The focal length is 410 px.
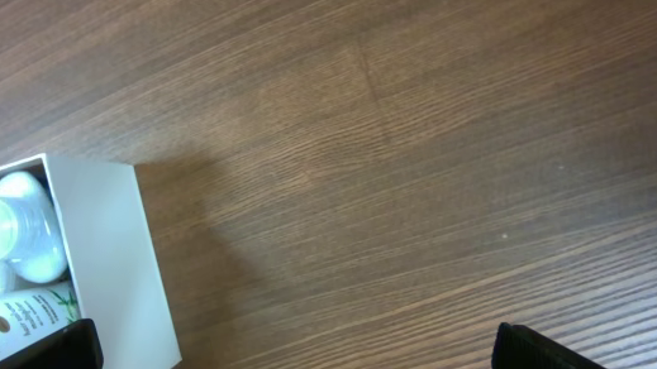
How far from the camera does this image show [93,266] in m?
0.28

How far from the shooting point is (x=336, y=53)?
1.156 ft

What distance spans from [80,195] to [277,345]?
0.20 m

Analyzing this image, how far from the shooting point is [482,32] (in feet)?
1.11

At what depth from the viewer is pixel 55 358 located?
0.07 metres

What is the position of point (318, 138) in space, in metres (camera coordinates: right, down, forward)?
(-0.009, -0.039, 0.351)

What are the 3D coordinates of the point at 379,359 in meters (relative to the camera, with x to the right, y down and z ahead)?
(0.041, 0.144, 0.337)

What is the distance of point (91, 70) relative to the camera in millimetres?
382

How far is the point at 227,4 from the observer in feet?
1.20

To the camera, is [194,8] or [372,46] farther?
[194,8]

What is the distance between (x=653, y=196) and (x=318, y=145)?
0.845ft

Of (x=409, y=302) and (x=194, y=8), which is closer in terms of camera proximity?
(x=409, y=302)

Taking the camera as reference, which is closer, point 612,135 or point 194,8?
point 612,135

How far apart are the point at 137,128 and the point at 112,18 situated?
0.11m

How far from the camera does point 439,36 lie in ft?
1.12

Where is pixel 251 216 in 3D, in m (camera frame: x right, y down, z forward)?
(-0.068, 0.028, 0.356)

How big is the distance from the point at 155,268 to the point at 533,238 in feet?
1.04

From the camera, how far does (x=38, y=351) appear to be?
7.0cm

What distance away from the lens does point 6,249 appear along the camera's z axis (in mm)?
249

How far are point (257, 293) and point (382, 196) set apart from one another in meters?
0.14

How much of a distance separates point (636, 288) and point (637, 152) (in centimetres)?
10.3
